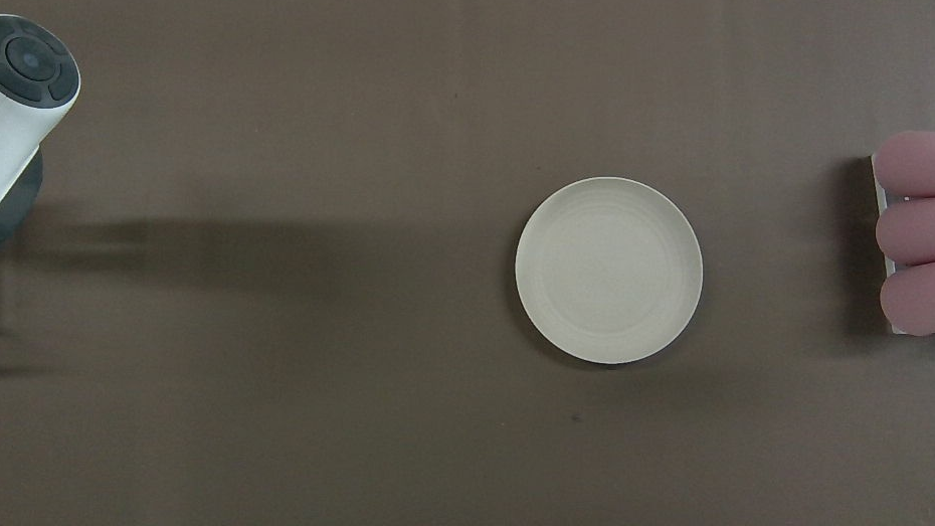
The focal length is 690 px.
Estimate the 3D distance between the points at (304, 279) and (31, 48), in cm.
43.3
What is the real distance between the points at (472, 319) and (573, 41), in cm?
37.8
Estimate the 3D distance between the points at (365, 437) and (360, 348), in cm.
10.8
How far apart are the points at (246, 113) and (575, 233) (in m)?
0.443
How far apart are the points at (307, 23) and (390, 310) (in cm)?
38.5
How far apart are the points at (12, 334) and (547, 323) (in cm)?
65.4
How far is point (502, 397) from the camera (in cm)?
83.9
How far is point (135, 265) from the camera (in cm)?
84.9
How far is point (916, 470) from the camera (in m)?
0.822
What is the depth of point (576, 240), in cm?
85.1
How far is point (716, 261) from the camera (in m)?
0.853
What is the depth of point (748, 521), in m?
0.817
